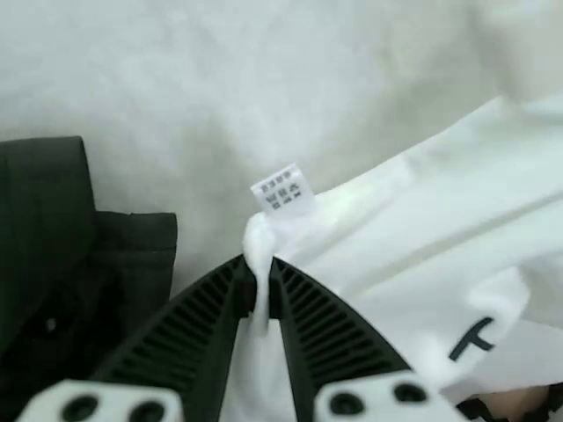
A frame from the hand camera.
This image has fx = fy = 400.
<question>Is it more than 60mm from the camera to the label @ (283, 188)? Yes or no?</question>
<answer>Yes</answer>
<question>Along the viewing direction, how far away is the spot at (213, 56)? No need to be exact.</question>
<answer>About 114mm</answer>
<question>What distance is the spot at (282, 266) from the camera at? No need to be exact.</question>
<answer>About 128mm</answer>
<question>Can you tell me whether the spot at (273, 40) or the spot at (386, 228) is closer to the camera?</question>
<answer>The spot at (273, 40)</answer>
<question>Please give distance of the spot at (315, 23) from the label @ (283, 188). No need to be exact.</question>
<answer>About 51mm</answer>
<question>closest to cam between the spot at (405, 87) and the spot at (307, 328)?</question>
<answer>The spot at (307, 328)</answer>
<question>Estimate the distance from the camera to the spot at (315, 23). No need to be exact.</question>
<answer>About 112mm</answer>
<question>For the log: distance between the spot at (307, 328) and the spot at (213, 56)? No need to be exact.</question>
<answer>About 79mm</answer>
